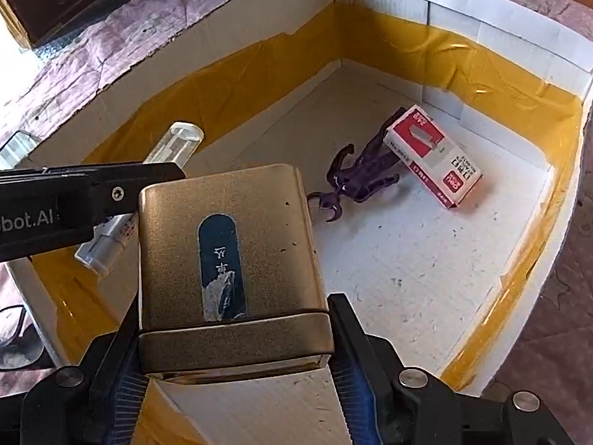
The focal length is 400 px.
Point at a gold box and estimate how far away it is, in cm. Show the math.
Location: (232, 289)
Edges: (140, 290), (316, 263)
Size in pixels = √((316 − 140)² + (290 − 263)²) = 178 px
Real size ≈ 4.4 cm
Distance = focal length × real size / size in pixels = 400 × 4.4 / 178 = 9.9 cm
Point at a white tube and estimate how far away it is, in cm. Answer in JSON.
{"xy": [181, 140], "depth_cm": 18.9}
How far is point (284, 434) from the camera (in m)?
0.196
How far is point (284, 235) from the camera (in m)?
0.095
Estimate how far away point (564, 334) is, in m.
0.178
